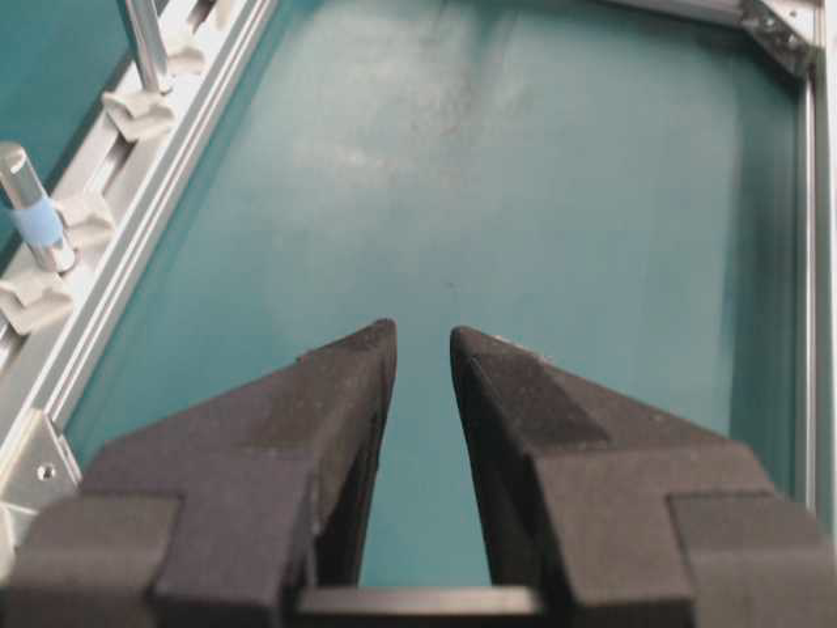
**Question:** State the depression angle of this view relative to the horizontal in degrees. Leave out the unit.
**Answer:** 59

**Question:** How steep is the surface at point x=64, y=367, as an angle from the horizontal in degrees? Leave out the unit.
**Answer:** 84

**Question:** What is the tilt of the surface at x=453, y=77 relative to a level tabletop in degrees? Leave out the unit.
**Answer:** 0

